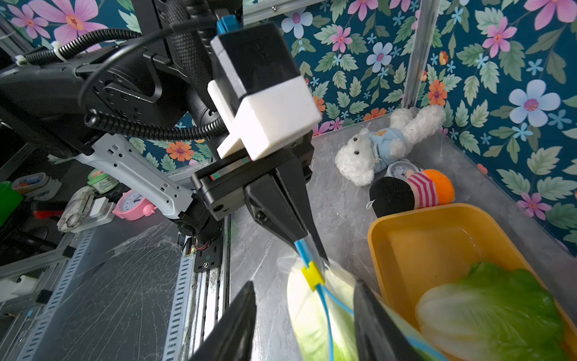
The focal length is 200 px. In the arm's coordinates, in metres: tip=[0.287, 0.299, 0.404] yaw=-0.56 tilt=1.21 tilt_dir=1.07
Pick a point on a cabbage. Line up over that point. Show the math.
Cabbage: pixel (489, 316)
Where the gripper would land: (332, 354)
Error right in the image ≈ 0.240 m
Error up in the image ≈ 0.034 m
Image right, in the arm's axes = (cos(yaw), sin(yaw)) = (cos(-0.56), sin(-0.56)) = (0.847, -0.531)
Image up, in the arm's axes = (-sin(yaw), cos(yaw)) = (0.531, 0.847)
Move = error right × image right + error up × image up = 0.240 × (0.847, -0.531) + 0.034 × (0.531, 0.847) = (0.221, -0.099) m
Goal = tip + move = (0.287, 0.299) + (0.221, -0.099) = (0.508, 0.200) m
Length of the move = √(0.221² + (-0.099)²) = 0.242 m
Lined up before the move (within 0.02 m)? 0.242 ≥ 0.02, so no
